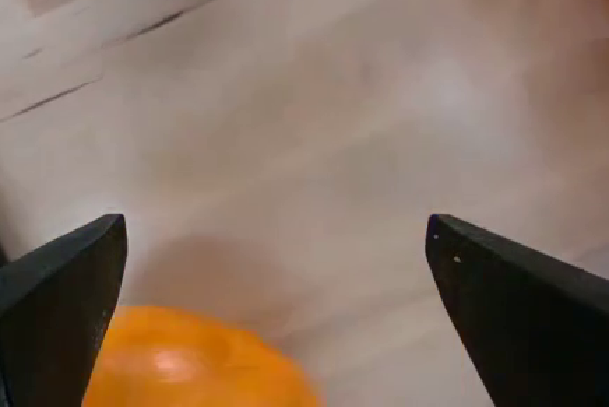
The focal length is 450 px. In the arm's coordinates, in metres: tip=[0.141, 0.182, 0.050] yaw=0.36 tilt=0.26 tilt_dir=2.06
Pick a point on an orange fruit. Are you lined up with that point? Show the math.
Orange fruit: at (176, 360)
Where the gripper would land: (274, 196)
Gap right in the picture ≈ -0.034 m
Gap up in the picture ≈ -0.054 m
Picture right, in the arm's axes = (cos(yaw), sin(yaw)) = (cos(0.36), sin(0.36)) = (0.936, 0.352)
Picture up, in the arm's axes = (-sin(yaw), cos(yaw)) = (-0.352, 0.936)
Move = gap right * picture right + gap up * picture up = -0.034 * (0.936, 0.352) + (-0.054) * (-0.352, 0.936) = (-0.013, -0.063) m
Goal = tip + move = (0.141, 0.182) + (-0.013, -0.063) = (0.128, 0.119) m
Distance to move = sqrt((-0.013)^2 + (-0.063)^2) = 0.064 m
Lined up (within 0.02 m)? 0.064 >= 0.02, so no
